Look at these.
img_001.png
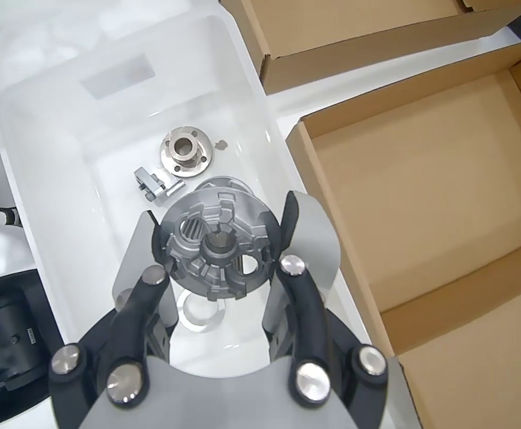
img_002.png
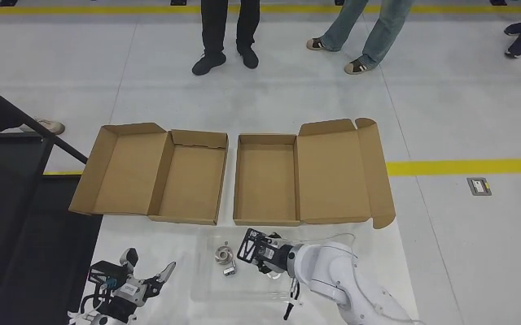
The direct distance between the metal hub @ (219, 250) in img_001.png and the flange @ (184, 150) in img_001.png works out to 18 centimetres.
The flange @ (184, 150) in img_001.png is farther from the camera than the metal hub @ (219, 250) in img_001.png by 15 centimetres.
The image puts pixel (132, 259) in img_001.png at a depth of 10 centimetres.
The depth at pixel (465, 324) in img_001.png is 22 centimetres.
